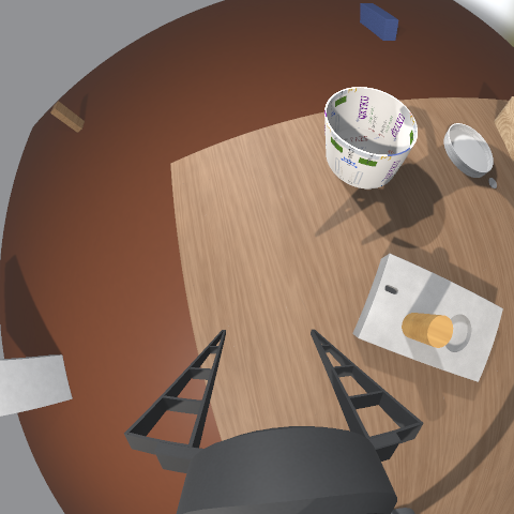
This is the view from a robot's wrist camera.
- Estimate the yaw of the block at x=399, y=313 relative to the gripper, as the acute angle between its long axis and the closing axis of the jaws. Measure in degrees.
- ~24 degrees.
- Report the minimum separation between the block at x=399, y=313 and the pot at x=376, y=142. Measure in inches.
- ~3.8 inches.
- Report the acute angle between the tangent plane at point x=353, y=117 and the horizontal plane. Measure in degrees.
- ~87 degrees.
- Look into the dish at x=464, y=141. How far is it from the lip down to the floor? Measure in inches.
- ~0.6 inches.
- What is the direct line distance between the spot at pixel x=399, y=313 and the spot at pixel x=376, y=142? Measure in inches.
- ~9.8 inches.
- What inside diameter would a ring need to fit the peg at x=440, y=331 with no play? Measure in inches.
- ~1.2 inches.
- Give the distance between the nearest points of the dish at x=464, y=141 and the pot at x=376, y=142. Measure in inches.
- ~4.1 inches.
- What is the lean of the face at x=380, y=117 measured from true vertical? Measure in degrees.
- ~2 degrees.
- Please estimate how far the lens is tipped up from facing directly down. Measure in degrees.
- ~16 degrees.
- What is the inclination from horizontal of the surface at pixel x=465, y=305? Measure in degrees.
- ~0 degrees.
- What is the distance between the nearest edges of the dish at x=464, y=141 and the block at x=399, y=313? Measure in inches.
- ~7.6 inches.
